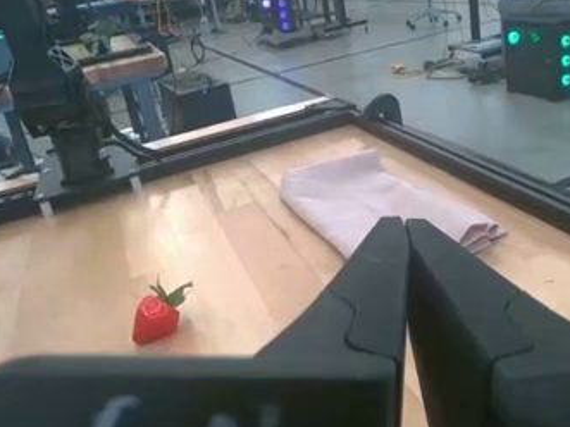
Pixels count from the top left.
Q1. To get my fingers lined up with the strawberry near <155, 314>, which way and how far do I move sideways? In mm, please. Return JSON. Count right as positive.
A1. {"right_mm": -151}

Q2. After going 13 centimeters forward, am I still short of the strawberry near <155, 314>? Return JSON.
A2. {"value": true}

